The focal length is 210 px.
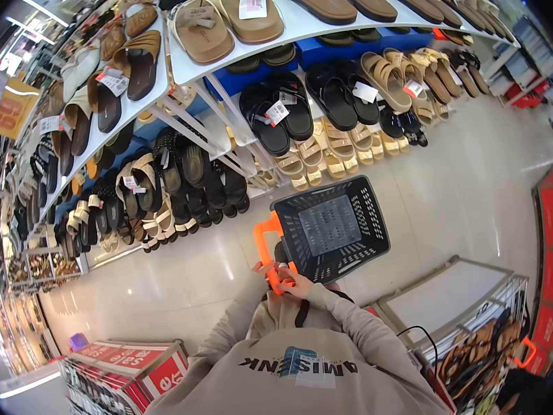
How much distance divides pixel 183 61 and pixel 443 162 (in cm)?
164.9

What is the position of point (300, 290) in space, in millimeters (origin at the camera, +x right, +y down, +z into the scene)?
(63, 214, 525)

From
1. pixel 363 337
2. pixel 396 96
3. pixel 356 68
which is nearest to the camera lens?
pixel 363 337

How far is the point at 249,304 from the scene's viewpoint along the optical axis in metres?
0.497

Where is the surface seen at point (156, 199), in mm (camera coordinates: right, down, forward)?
(-385, -27, 610)

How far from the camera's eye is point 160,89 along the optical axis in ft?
0.931

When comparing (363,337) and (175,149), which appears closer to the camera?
(363,337)

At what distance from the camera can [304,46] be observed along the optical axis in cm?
49.2

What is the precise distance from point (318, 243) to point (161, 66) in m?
1.242

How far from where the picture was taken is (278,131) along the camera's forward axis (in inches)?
21.89

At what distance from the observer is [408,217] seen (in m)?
1.304

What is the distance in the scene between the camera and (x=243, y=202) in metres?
1.287

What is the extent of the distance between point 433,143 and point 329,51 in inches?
43.31

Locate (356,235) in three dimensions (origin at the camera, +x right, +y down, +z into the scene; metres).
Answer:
(0.507, 0.176, 1.276)

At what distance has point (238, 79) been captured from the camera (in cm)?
55.9

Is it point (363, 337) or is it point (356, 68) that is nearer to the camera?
point (363, 337)

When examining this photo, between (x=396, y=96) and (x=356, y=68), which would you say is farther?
(x=356, y=68)

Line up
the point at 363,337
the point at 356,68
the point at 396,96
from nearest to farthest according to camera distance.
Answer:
the point at 363,337
the point at 396,96
the point at 356,68

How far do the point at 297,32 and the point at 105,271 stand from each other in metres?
2.521

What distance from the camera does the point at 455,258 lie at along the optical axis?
115.9cm

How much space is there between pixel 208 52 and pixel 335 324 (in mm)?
640

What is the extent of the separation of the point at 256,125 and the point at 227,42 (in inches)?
12.07

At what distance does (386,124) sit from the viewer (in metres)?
0.815
